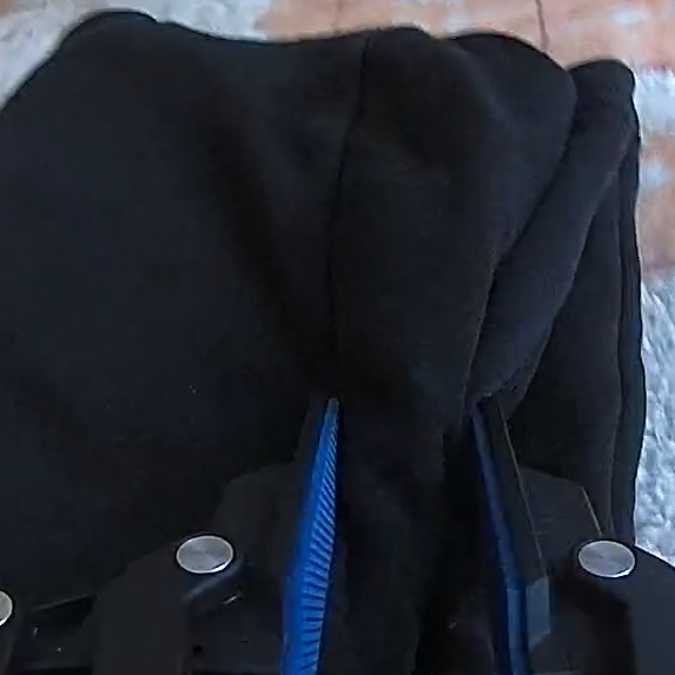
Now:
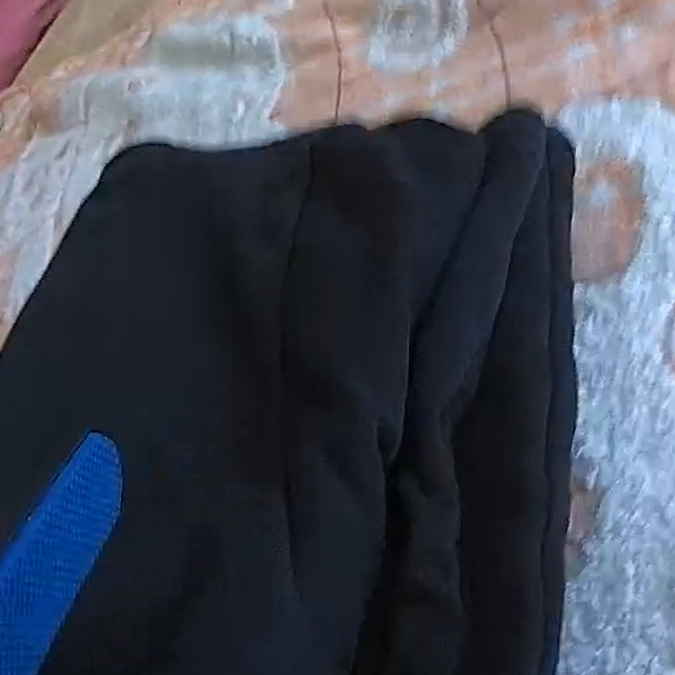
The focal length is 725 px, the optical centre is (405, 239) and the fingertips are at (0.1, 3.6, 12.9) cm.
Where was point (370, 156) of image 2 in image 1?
[441, 71]
